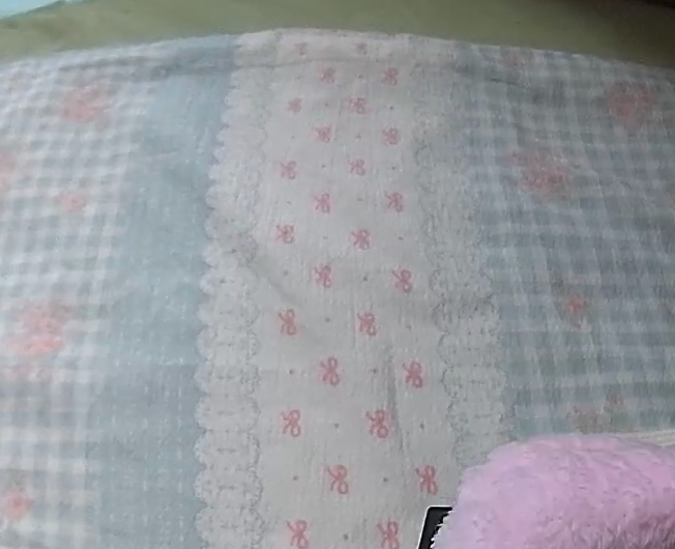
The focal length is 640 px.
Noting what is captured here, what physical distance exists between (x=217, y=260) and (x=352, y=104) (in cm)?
16.1

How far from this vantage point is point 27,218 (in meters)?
0.436

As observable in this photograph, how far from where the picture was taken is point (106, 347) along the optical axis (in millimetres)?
378

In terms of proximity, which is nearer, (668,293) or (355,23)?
(668,293)

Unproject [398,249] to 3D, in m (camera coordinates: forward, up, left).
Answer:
(0.404, 0.016, -0.038)

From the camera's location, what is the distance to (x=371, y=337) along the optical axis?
1.217 feet

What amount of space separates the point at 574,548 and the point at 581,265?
34.9 centimetres

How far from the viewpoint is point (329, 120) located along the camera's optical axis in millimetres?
467

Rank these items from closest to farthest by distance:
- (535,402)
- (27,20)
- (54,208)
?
(535,402)
(54,208)
(27,20)

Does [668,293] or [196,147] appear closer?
[668,293]

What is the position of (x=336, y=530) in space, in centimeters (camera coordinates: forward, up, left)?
(31.5, -13.2, 0.4)

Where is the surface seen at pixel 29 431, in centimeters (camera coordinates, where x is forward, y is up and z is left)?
(35.1, -8.5, 19.4)

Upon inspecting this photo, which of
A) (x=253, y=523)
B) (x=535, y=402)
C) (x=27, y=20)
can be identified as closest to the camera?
(x=253, y=523)

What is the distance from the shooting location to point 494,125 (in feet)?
1.511

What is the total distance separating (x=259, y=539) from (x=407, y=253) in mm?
195

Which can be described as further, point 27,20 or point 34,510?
point 27,20

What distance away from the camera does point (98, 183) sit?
447 mm

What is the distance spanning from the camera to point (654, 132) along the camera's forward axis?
459 millimetres

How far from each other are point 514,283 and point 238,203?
7.38 inches

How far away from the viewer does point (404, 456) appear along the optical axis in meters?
0.334

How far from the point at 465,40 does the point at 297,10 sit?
0.504 ft

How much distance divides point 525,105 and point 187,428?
33.8 centimetres

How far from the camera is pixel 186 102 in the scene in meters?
0.484
